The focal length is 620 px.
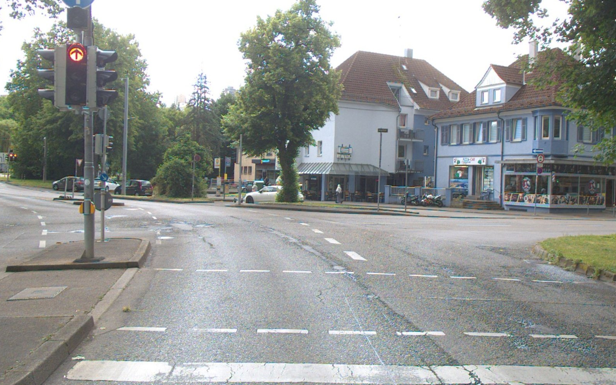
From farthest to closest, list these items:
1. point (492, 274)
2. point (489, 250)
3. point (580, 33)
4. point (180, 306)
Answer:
point (580, 33)
point (489, 250)
point (492, 274)
point (180, 306)

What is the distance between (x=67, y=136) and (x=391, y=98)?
37.9 m

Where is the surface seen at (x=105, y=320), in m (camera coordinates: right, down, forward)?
(-2.08, 1.25, 6.53)

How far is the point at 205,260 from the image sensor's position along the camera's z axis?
11.6 metres

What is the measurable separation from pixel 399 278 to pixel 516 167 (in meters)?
38.9

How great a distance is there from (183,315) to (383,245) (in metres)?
8.76

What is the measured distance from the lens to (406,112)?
6000 centimetres

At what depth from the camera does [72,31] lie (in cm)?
952

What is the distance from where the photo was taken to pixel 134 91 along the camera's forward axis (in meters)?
72.8

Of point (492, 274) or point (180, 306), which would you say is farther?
point (492, 274)

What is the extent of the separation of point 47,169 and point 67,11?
75393 mm

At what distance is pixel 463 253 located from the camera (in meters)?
14.2

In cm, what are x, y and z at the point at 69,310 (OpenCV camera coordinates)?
(-264, 124, 706)

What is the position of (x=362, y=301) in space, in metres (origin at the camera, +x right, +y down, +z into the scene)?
(0.69, 1.32, 7.92)

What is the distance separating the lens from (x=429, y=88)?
202ft

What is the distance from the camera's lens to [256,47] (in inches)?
1422

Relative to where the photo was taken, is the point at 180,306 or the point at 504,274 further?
the point at 504,274

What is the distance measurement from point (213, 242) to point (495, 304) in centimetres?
862

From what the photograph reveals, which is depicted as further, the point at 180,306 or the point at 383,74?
the point at 383,74

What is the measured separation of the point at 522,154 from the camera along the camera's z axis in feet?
149

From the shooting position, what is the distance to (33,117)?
72.5 m

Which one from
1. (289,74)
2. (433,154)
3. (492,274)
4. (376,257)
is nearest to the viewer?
(492,274)

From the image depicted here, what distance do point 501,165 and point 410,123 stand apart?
566 inches
